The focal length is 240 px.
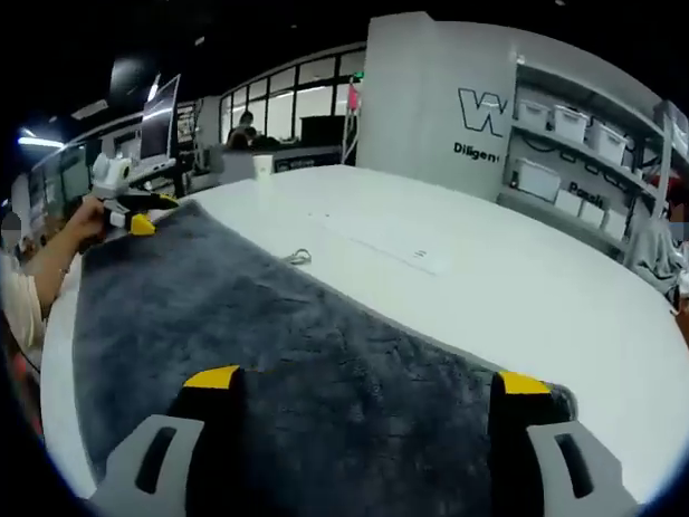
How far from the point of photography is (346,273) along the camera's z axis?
0.291 m

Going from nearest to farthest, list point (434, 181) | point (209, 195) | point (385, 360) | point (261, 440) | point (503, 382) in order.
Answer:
point (503, 382) → point (261, 440) → point (385, 360) → point (209, 195) → point (434, 181)

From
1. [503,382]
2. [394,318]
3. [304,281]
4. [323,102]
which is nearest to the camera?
[503,382]

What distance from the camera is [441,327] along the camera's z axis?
0.698 ft

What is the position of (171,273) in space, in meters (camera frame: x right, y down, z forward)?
(-0.241, 0.018, 0.265)

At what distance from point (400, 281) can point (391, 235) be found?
137 millimetres

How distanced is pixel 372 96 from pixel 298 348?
2.897 metres

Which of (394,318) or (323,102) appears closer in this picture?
(394,318)

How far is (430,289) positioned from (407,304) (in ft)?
0.143

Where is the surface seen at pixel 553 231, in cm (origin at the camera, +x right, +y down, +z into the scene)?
(67.5, -9.6, 54.6)

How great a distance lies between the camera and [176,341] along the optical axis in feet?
0.575

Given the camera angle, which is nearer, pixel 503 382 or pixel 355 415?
pixel 503 382

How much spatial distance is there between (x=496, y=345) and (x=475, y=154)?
2.454m

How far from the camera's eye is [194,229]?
14.82 inches

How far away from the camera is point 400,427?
12.5cm

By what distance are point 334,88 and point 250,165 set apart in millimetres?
2202

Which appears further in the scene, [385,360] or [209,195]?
[209,195]

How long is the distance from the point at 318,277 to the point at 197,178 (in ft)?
15.451

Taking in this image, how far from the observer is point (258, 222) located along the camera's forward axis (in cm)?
42.1

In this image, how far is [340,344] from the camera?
7.40 inches

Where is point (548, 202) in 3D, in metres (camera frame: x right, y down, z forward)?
(1.669, -0.485, 1.375)

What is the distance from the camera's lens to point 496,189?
1976 mm

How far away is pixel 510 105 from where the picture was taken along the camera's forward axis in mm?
1168
